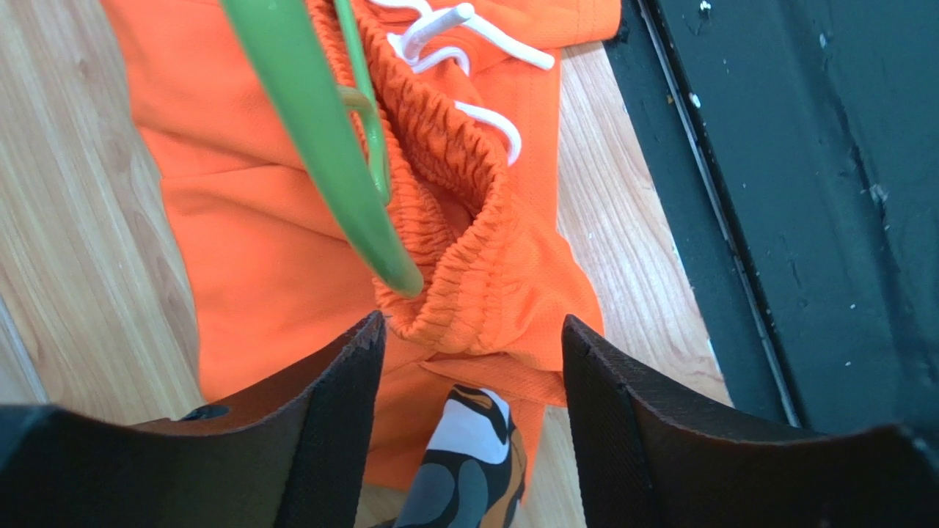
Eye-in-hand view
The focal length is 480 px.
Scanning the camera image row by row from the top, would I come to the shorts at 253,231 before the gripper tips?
Yes.
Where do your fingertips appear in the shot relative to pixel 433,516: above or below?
Above.
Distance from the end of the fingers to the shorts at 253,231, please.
Approximately 152 mm.
